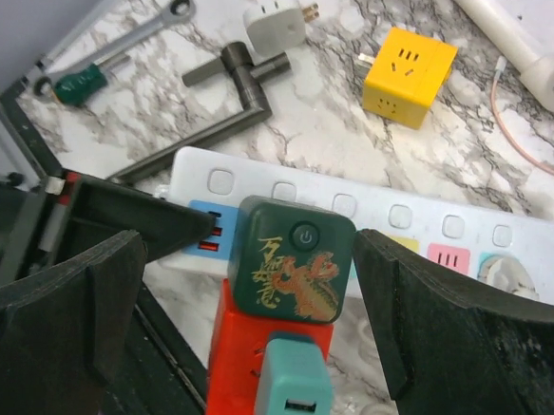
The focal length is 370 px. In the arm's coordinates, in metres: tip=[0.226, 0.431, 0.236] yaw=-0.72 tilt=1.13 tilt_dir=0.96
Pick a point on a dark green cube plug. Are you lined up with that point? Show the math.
Dark green cube plug: pixel (292, 249)
Going straight down, the gripper lands at: (265, 245)
Offset right in the picture ≈ 0.012 m
Offset up in the picture ≈ -0.001 m
Picture right, in the arm's axes = (cos(yaw), sin(yaw)) = (cos(-0.72), sin(-0.72)) = (0.752, -0.659)
Picture up, in the arm's axes = (-sin(yaw), cos(yaw)) = (0.659, 0.752)
Move = offset right × picture right + offset up × picture up = 0.012 × (0.752, -0.659) + (-0.001) × (0.659, 0.752) = (0.008, -0.009) m
Target = tip + move = (0.226, 0.431) + (0.008, -0.009) = (0.234, 0.422) m
Length of the move = √(0.008² + (-0.009)²) = 0.012 m
Lined up (within 0.02 m)? 0.012 < 0.02, so yes
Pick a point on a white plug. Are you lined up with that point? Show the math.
White plug: pixel (275, 23)
Going straight down, the gripper lands at: (265, 245)
Offset right in the picture ≈ -0.018 m, ignoring height (the point only appears right of the landing spot because of the viewpoint)
Offset up in the picture ≈ 0.225 m
Picture right, in the arm's axes = (cos(yaw), sin(yaw)) = (cos(-0.72), sin(-0.72)) = (0.752, -0.659)
Picture up, in the arm's axes = (-sin(yaw), cos(yaw)) = (0.659, 0.752)
Move = offset right × picture right + offset up × picture up = -0.018 × (0.752, -0.659) + 0.225 × (0.659, 0.752) = (0.135, 0.181) m
Target = tip + move = (0.226, 0.431) + (0.135, 0.181) = (0.361, 0.612) m
Length of the move = √(0.135² + 0.181²) = 0.226 m
Lined up (within 0.02 m)? 0.226 ≥ 0.02, so no
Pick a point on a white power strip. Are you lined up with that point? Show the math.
White power strip: pixel (461, 236)
Going straight down, the gripper lands at: (265, 245)
Offset right in the picture ≈ 0.119 m
Offset up in the picture ≈ 0.013 m
Picture right, in the arm's axes = (cos(yaw), sin(yaw)) = (cos(-0.72), sin(-0.72)) = (0.752, -0.659)
Picture up, in the arm's axes = (-sin(yaw), cos(yaw)) = (0.659, 0.752)
Move = offset right × picture right + offset up × picture up = 0.119 × (0.752, -0.659) + 0.013 × (0.659, 0.752) = (0.098, -0.069) m
Target = tip + move = (0.226, 0.431) + (0.098, -0.069) = (0.324, 0.362) m
Length of the move = √(0.098² + (-0.069)²) = 0.120 m
Lined up (within 0.02 m)? 0.120 ≥ 0.02, so no
